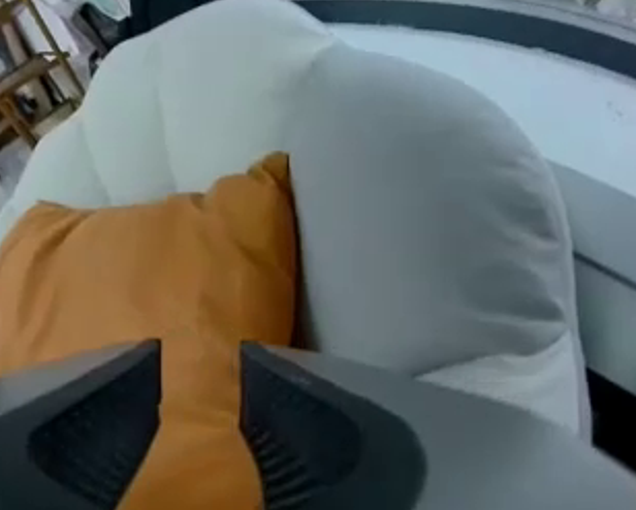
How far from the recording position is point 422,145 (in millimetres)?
200

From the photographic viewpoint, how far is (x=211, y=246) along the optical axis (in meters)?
0.235

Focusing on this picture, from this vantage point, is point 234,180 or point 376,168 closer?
point 376,168

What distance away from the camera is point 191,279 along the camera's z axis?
8.95 inches

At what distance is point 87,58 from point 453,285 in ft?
3.502

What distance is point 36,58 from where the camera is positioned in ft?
2.603

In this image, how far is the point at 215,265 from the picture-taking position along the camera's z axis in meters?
0.230

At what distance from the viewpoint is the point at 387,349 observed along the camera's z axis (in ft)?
0.714

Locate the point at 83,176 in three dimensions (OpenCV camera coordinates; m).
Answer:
(-0.402, -0.128, 0.429)

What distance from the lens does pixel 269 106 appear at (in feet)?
0.867

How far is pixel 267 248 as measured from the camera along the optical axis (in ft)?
0.768

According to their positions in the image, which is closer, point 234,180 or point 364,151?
point 364,151

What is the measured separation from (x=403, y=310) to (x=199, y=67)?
1.046 ft

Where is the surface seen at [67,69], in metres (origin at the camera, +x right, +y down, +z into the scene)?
(-0.685, -0.525, 0.587)

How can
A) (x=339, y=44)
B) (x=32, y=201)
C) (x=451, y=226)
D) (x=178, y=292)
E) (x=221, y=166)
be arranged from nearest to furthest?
1. (x=451, y=226)
2. (x=178, y=292)
3. (x=339, y=44)
4. (x=221, y=166)
5. (x=32, y=201)

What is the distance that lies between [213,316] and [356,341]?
0.100m

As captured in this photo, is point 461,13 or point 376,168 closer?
point 376,168

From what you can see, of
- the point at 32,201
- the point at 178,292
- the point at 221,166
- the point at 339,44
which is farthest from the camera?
the point at 32,201

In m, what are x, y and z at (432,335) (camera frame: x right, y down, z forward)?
(0.072, 0.050, 0.206)

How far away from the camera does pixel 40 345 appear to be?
0.209 meters

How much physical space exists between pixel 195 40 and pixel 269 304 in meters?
0.312

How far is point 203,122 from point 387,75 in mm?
206

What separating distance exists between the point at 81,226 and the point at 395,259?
328mm
